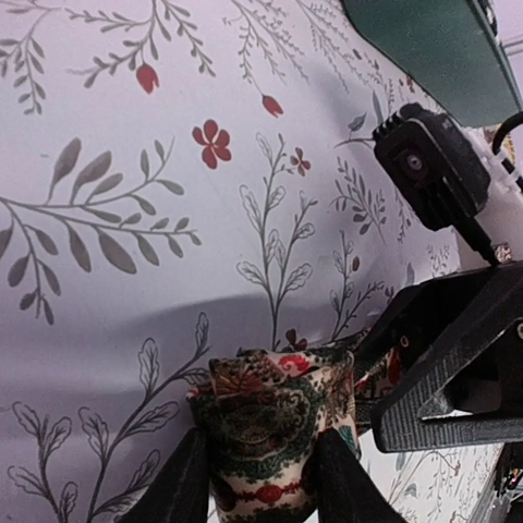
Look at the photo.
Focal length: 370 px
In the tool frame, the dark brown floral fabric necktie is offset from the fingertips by 0 mm right, 16 mm up and 1 mm forward.
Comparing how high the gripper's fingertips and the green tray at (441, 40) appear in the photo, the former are lower.
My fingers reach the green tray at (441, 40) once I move 123 mm right, 133 mm up and 190 mm forward.
